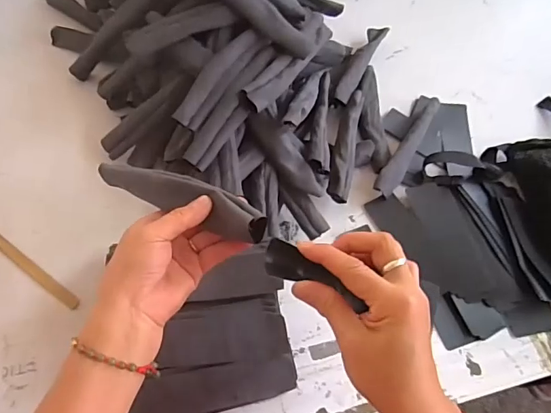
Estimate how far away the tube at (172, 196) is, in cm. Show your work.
Opposite edges: (102, 162), (265, 232)
Actual size ≈ 16.2 cm
Apparent size = √((265 − 102)² + (232 − 162)²) = 177 px
Focal length ≈ 460 px
Distance from the camera = focal length × actual size / apparent size = 460 × 16.2 / 177 = 42.1 cm
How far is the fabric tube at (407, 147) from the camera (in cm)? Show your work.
Opposite edges: (434, 98), (380, 195)
Actual size ≈ 15.7 cm
Apparent size = √((434 − 380)² + (195 − 98)²) = 111 px
Distance from the camera = focal length × actual size / apparent size = 460 × 15.7 / 111 = 65.1 cm
